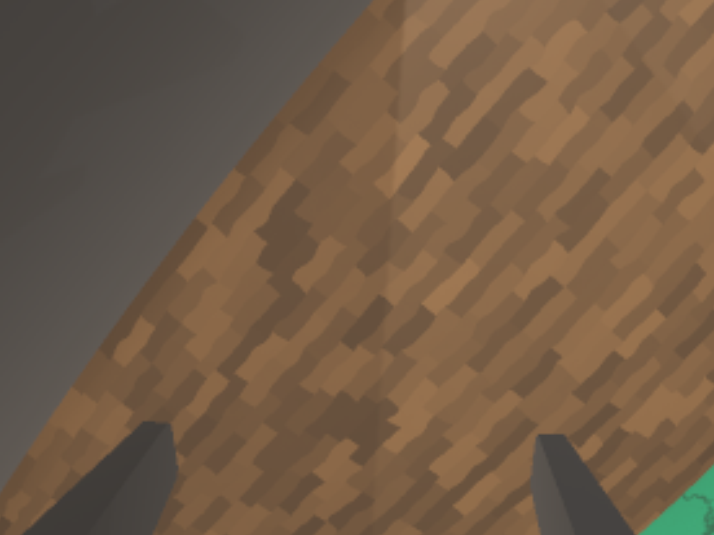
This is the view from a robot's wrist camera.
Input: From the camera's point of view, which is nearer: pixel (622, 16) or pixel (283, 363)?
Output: pixel (622, 16)
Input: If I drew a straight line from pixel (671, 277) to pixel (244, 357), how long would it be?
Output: approx. 548 mm
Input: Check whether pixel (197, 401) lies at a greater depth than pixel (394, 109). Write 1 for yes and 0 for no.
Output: 1
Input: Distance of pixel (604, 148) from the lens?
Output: approx. 765 mm
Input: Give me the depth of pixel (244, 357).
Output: approx. 861 mm
